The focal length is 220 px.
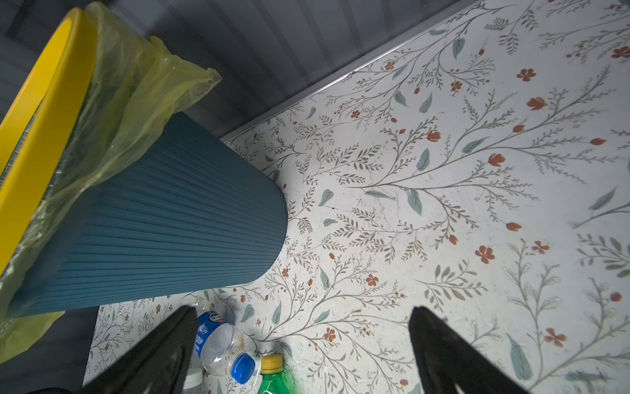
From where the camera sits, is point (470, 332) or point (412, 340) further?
point (470, 332)

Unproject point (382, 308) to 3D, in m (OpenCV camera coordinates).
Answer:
(0.098, 0.137, 0.277)

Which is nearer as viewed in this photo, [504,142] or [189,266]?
[189,266]

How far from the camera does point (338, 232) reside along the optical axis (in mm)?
333

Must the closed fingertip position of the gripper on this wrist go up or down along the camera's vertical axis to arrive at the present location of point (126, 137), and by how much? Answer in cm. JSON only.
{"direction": "up", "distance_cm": 8.5}

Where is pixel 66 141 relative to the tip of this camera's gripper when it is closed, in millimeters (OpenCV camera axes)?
(-134, -78, 31)

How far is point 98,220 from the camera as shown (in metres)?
0.155

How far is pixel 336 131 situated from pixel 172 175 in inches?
10.63

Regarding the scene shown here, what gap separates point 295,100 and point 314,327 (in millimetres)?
394

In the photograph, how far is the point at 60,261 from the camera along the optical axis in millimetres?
146

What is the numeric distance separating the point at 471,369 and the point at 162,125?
0.211 m

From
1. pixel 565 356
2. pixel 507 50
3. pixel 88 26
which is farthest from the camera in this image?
pixel 507 50

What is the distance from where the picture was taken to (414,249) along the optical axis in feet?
0.908

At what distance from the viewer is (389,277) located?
0.282 metres

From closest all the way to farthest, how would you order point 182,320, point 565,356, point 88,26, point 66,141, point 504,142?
point 182,320 < point 66,141 < point 88,26 < point 565,356 < point 504,142

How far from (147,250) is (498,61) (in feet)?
1.487

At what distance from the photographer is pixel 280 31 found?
0.372 meters

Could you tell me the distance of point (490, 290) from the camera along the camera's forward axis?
232 millimetres

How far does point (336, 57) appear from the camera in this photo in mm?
427

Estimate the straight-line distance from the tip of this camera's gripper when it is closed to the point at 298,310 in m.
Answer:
0.262

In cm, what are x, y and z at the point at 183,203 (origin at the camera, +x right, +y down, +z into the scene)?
(-11.4, 1.0, 21.0)

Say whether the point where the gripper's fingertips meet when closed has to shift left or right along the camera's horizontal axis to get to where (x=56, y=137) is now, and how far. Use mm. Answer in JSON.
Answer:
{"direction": "left", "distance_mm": 136}

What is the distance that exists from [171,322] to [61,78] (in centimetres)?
14.8

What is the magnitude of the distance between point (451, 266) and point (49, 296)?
1.188 feet

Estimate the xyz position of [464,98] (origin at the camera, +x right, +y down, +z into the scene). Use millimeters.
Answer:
(217, -119, 297)

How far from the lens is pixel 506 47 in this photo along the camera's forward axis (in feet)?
0.945

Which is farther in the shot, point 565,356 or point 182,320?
point 565,356
